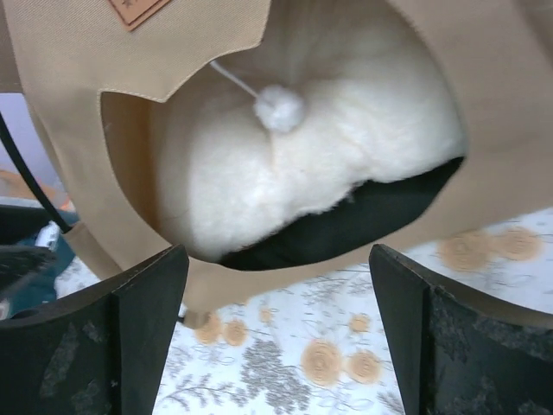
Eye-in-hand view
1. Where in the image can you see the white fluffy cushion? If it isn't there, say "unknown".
328,155
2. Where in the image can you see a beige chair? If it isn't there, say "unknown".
unknown
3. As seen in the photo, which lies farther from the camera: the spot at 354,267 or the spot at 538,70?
The spot at 354,267 is further away.
